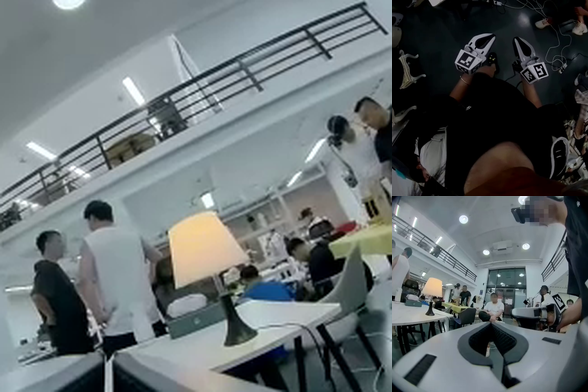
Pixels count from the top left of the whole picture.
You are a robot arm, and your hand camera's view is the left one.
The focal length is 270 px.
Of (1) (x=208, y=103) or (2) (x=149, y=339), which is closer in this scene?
(2) (x=149, y=339)

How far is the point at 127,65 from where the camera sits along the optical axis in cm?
521.5

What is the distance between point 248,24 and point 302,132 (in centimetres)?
201.4

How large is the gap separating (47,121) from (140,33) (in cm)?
272.2

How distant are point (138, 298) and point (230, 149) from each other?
9.321ft

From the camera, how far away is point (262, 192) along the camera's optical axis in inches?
149.55

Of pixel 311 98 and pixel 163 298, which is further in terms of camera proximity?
pixel 311 98

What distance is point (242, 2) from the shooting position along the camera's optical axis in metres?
4.561

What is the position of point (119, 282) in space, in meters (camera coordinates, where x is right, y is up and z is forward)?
(-0.449, -0.533, 1.576)

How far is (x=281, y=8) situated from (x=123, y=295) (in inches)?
201.86

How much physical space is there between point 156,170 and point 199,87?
152.9 cm

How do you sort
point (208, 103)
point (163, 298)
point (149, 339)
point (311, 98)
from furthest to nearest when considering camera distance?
point (208, 103), point (311, 98), point (163, 298), point (149, 339)

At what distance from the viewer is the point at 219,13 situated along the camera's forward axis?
179.87 inches

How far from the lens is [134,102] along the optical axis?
620.2 cm

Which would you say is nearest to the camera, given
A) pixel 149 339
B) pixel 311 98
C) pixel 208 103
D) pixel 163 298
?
pixel 149 339

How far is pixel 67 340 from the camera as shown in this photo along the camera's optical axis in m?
1.520

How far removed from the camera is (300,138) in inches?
198.31

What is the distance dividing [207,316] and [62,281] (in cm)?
113.0

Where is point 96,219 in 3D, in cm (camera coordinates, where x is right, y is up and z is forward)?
(-69.7, -16.3, 184.7)

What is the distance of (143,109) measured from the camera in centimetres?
424.1

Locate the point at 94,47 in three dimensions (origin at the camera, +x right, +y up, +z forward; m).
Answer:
(-1.670, 2.717, 4.428)

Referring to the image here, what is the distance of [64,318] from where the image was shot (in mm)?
1542

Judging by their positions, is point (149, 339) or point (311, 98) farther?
point (311, 98)
